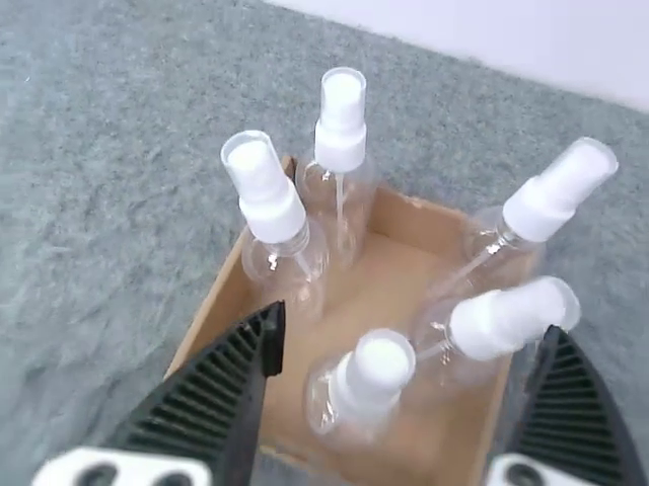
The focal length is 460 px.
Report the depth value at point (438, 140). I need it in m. around 0.371 metres
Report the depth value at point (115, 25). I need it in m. around 0.425 metres
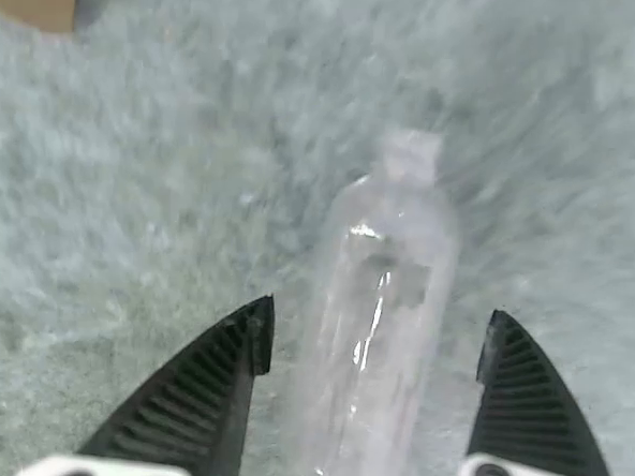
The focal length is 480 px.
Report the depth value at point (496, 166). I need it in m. around 0.165 metres
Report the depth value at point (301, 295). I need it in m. around 0.171 metres
